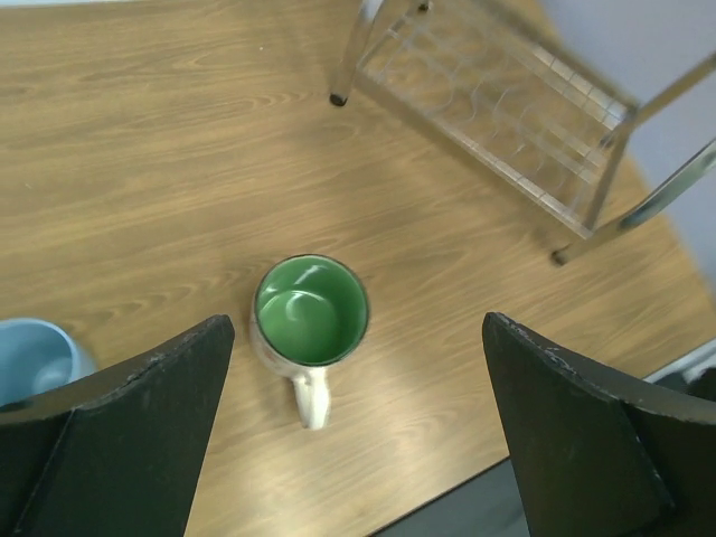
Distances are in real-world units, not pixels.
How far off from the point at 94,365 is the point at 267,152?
303 millimetres

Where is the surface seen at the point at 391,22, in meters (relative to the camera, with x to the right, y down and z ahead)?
(0.048, -0.381, 0.673)

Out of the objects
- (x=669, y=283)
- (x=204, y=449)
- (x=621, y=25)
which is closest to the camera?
(x=204, y=449)

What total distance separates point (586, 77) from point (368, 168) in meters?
0.382

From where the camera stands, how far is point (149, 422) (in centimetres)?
9.2

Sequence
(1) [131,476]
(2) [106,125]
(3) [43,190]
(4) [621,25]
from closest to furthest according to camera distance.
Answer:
(1) [131,476], (3) [43,190], (2) [106,125], (4) [621,25]

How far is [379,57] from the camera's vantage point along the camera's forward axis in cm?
64.2

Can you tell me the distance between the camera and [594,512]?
7.9cm

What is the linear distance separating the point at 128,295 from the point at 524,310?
1.535 feet

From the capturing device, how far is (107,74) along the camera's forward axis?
519 millimetres

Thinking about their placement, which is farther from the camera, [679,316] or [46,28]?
[679,316]

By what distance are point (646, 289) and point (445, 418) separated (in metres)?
0.382

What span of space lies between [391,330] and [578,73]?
1.634 feet

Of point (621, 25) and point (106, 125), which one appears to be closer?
point (106, 125)

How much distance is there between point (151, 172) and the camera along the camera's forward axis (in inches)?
19.36

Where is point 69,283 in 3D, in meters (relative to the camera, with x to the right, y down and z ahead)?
(-0.290, 0.016, 0.431)

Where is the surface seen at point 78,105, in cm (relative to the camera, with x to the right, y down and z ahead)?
(-32.3, -18.6, 49.6)

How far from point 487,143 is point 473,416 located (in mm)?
387

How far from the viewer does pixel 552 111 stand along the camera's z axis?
2.280ft

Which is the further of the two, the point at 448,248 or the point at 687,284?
the point at 687,284

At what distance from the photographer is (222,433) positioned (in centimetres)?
42.3

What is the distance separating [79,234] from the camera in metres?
0.449

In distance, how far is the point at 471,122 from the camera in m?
0.647
